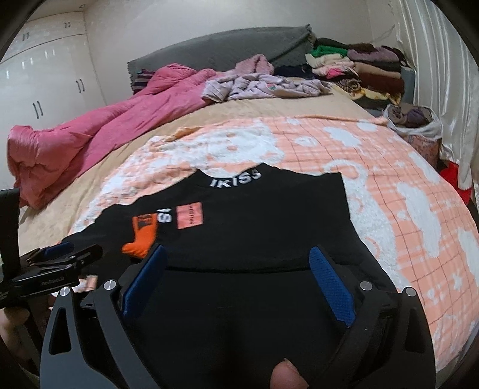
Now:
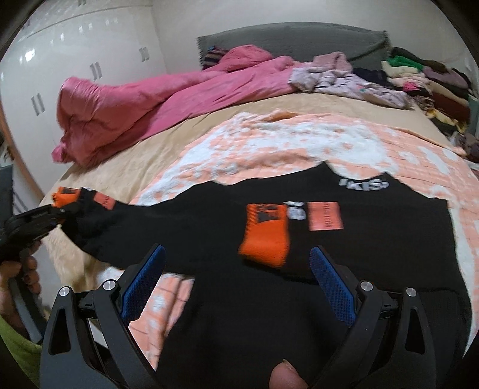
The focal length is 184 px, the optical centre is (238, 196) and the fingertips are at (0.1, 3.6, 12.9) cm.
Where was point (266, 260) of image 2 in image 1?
[139, 255]
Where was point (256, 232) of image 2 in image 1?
[137, 237]
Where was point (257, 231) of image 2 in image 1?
[138, 236]
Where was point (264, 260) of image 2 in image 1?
[138, 255]
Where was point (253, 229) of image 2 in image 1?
[136, 235]
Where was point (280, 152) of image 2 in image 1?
[165, 170]
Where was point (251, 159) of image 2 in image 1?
[144, 181]
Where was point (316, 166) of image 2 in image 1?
[191, 175]
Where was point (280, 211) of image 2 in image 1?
[153, 218]
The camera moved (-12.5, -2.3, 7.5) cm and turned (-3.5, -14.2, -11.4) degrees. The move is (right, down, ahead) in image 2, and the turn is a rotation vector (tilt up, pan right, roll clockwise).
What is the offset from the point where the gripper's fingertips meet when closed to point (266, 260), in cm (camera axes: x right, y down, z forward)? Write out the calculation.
In image 1: (139, 255)
Lens distortion: too large to triangulate
Depth ≈ 18.4 cm
Right of the camera ≈ 3.0 cm
Down from the camera ≈ 6.7 cm
Offset = (right, down, depth) − fingertips = (3.0, 6.7, 18.4) − (0.1, 3.6, 12.9) = (2.9, 3.1, 5.5) cm
Would the fingertips close on that exact spot? no
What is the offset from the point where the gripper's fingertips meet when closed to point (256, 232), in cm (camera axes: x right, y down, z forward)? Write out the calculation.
In image 1: (137, 237)
Lens distortion: too large to triangulate
Depth ≈ 21.5 cm
Right of the camera = (x − centre x) × depth ÷ focal length = (256 − 238) × 21.5 ÷ 184 = 2.1 cm
Down from the camera = (y − centre y) × depth ÷ focal length = (232 − 196) × 21.5 ÷ 184 = 4.2 cm
Offset = (right, down, depth) − fingertips = (2.1, 4.2, 21.5) − (0.1, 3.6, 12.9) = (2.0, 0.6, 8.6) cm
Would the fingertips close on that exact spot? no
